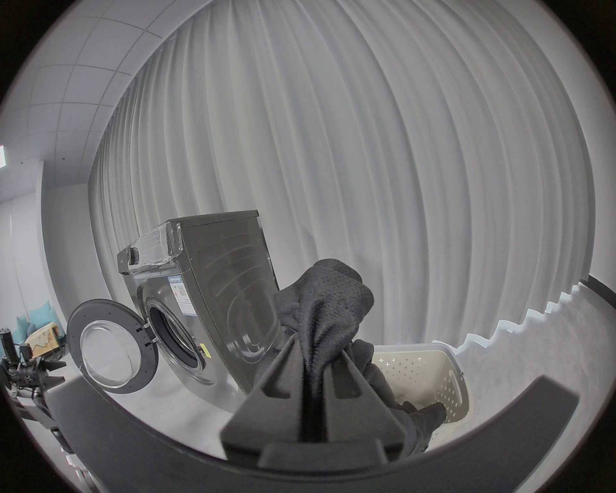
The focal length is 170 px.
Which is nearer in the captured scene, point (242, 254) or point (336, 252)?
point (242, 254)

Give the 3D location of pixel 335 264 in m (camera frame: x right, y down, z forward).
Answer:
(0.015, 0.011, 0.093)

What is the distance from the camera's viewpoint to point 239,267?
0.535m

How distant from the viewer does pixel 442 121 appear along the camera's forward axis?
42.0cm

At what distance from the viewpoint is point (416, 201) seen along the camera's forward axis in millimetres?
531

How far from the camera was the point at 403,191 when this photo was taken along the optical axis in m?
0.554

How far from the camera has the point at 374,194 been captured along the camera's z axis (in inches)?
21.43

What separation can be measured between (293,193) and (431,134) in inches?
23.80

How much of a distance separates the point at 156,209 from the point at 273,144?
2.991 feet

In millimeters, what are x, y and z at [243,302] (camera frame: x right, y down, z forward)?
(-218, 190, 524)

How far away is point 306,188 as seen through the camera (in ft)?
2.008

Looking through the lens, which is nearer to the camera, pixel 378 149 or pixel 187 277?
pixel 187 277

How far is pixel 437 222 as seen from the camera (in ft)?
1.695

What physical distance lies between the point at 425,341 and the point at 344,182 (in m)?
0.816

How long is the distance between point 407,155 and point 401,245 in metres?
0.336

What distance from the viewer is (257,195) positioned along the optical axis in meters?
0.679

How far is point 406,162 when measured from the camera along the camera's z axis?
1.683ft

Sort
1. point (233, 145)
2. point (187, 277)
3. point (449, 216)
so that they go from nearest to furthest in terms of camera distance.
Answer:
point (187, 277) → point (449, 216) → point (233, 145)

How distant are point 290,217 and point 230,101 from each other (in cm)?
71.4

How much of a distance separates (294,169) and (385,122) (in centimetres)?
40.0

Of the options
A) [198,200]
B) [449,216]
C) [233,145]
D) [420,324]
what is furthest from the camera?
[198,200]

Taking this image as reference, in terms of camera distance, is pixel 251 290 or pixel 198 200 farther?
pixel 198 200

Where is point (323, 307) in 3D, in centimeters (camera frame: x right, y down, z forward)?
(0.7, 2.8, 7.4)
